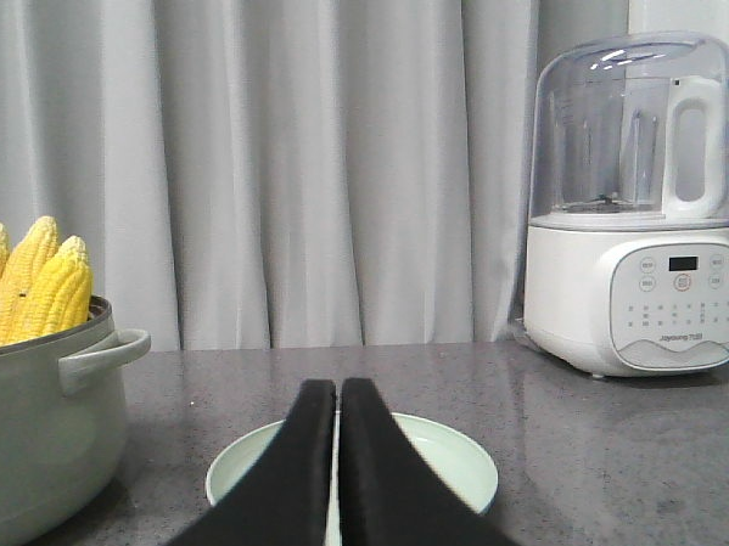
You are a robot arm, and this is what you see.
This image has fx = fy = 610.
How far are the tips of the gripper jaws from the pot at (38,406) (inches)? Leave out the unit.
11.9

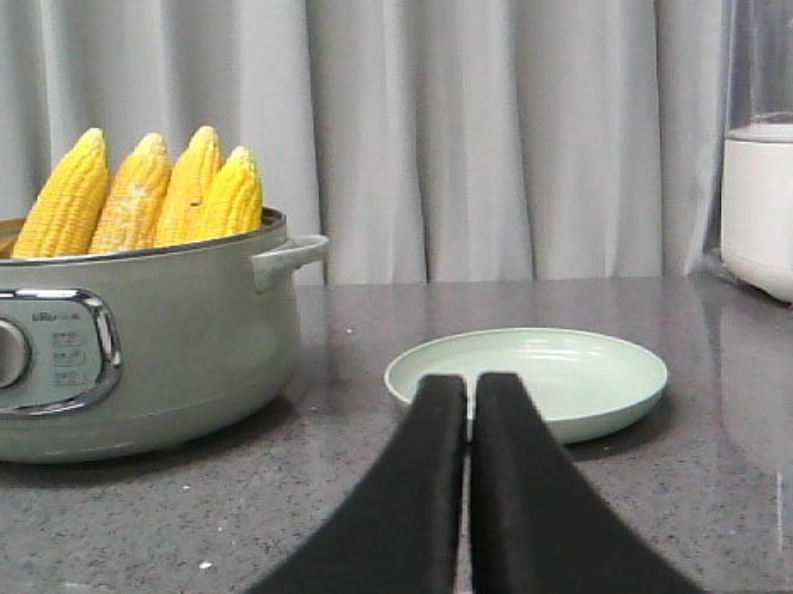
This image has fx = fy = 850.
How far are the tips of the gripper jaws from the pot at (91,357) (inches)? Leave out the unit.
16.8

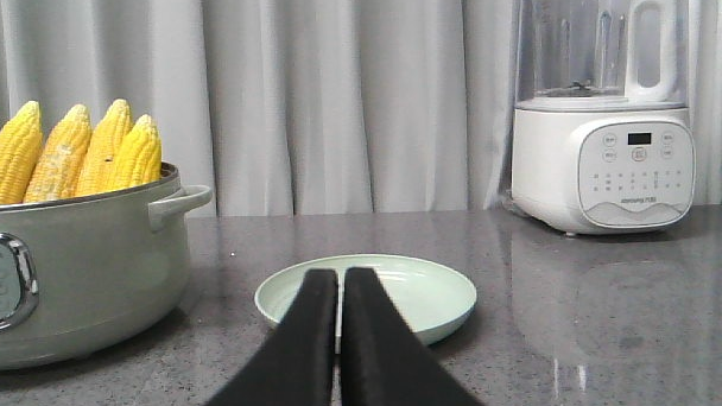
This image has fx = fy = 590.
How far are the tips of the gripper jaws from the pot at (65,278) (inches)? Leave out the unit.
14.9

